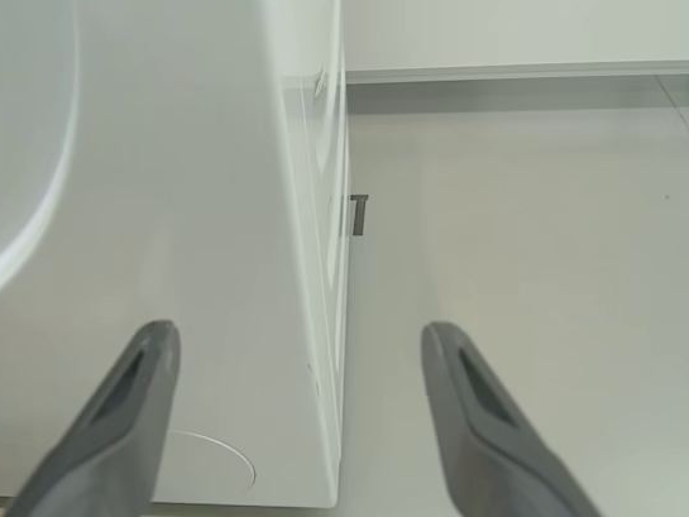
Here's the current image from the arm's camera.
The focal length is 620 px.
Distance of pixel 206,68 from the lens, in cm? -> The camera is 23.1 cm from pixel 206,68.
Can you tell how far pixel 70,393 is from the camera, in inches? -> I'd estimate 13.8 in.
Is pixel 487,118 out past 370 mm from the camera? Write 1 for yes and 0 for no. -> 1
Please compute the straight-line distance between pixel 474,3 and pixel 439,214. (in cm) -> Close to 26.4 cm.
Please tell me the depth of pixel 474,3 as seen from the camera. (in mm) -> It's roughly 804 mm from the lens.
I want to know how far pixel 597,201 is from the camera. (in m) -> It's roughly 0.759 m from the lens.
